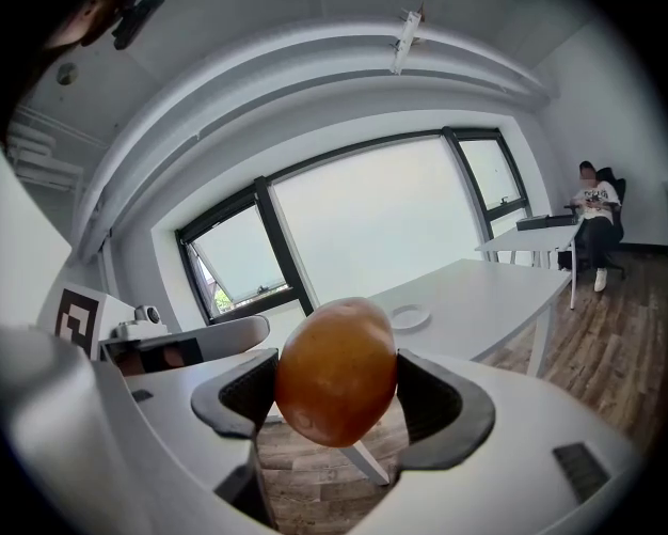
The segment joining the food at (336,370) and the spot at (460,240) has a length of 151.1 cm.
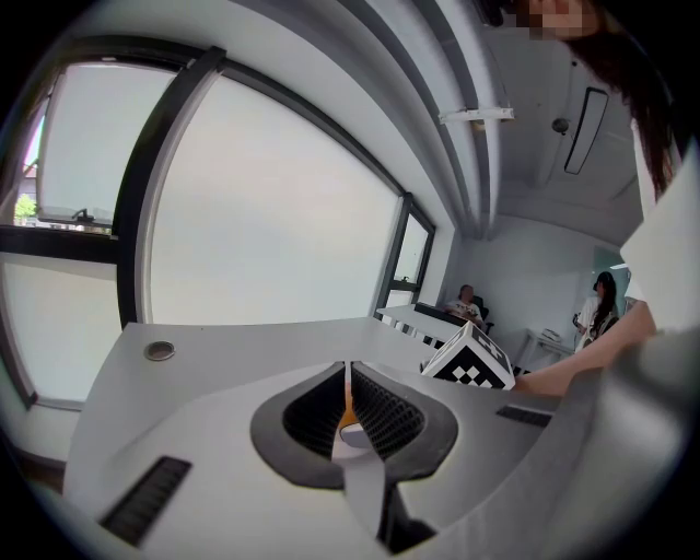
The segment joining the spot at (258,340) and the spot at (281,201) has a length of 62.8 cm.
